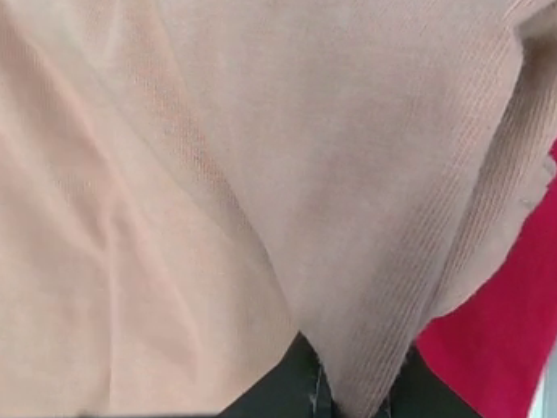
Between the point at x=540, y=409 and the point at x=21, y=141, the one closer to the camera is the point at x=21, y=141.
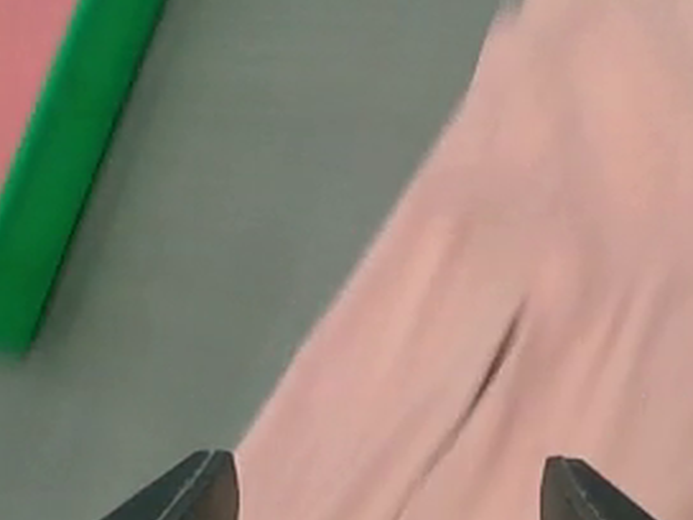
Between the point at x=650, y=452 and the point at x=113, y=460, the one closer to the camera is the point at x=650, y=452.
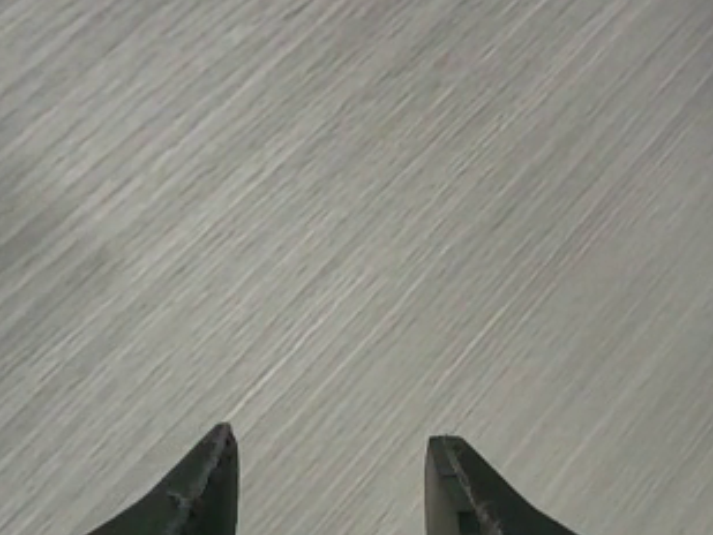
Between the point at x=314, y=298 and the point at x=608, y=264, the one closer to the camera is the point at x=314, y=298.
